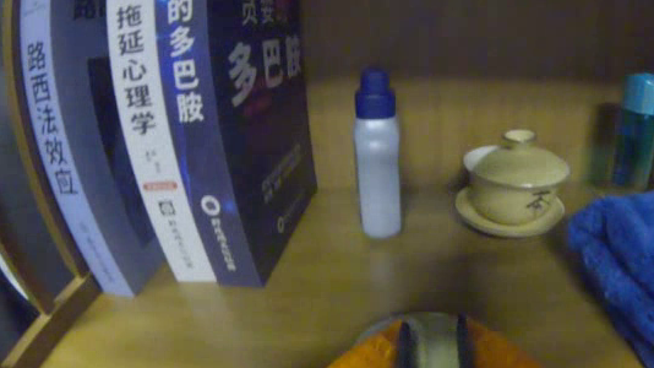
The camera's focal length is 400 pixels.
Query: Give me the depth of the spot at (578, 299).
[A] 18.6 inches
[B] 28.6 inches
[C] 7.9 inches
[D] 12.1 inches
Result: [C] 7.9 inches
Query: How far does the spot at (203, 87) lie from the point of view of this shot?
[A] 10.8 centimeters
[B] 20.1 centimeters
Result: [B] 20.1 centimeters
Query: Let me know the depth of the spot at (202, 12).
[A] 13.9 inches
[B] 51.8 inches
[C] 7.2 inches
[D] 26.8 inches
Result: [C] 7.2 inches
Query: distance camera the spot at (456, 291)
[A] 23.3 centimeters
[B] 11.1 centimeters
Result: [A] 23.3 centimeters
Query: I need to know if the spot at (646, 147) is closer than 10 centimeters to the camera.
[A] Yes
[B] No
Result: [B] No
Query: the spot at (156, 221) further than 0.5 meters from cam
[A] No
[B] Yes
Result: [A] No
